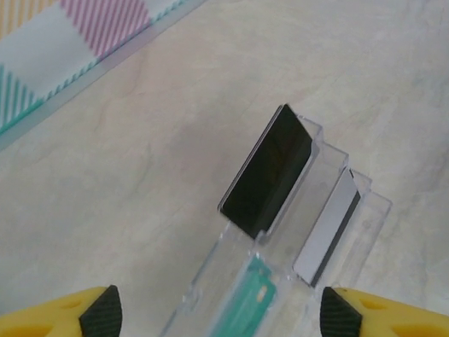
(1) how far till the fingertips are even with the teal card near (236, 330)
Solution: 8.0 cm
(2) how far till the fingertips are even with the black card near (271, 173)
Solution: 13.6 cm
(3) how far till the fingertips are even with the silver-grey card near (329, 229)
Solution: 13.4 cm
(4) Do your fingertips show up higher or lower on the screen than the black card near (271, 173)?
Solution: Lower
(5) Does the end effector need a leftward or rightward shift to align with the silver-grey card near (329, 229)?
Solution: Right
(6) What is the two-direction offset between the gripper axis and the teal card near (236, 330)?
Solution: Right: 1.1 cm, then down: 10.8 cm
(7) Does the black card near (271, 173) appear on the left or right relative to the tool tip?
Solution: Right
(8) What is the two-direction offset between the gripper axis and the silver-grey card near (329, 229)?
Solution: Right: 8.1 cm, then down: 6.7 cm
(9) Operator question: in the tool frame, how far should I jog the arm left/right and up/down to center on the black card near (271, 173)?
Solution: Right: 3.5 cm, then down: 2.3 cm
